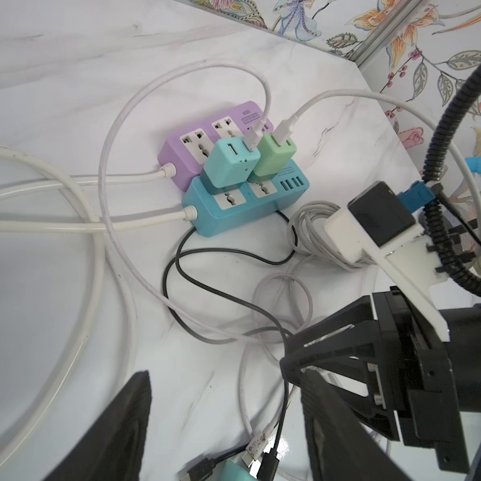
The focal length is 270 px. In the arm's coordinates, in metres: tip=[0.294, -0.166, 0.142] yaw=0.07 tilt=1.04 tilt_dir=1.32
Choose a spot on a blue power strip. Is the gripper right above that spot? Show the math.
Blue power strip: at (221, 219)
Where the gripper would land: (142, 388)
Error right in the picture ≈ 0.045 m
Error up in the picture ≈ 0.127 m
Picture right, in the arm's axes = (cos(yaw), sin(yaw)) = (cos(0.07), sin(0.07)) = (0.998, 0.070)
Picture up, in the arm's axes = (-sin(yaw), cos(yaw)) = (-0.070, 0.998)
Move = error right × picture right + error up × picture up = 0.045 × (0.998, 0.070) + 0.127 × (-0.070, 0.998) = (0.036, 0.130) m
Goal = tip + move = (0.294, -0.166) + (0.036, 0.130) = (0.330, -0.036) m
Distance to move = √(0.036² + 0.130²) = 0.135 m
Lined up (within 0.02 m)? 0.135 ≥ 0.02, so no
